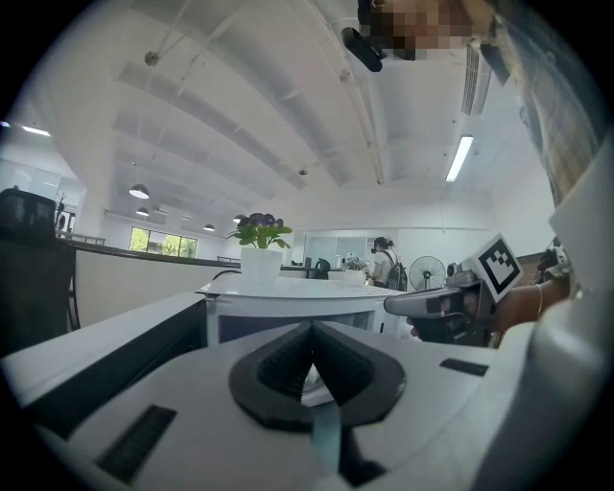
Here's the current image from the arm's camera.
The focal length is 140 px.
How far from the camera would you say the spot at (358, 170) is?
a. 4.96 metres
b. 3.32 metres
c. 7.40 metres
d. 11.03 metres
=> b
In this picture, how far from the camera is the spot at (218, 189)?
a. 4.33 metres
b. 8.54 metres
=> a
Depth estimate for the spot at (324, 183), please.
a. 4.11 metres
b. 5.88 metres
c. 2.00 metres
d. 2.87 metres
=> a
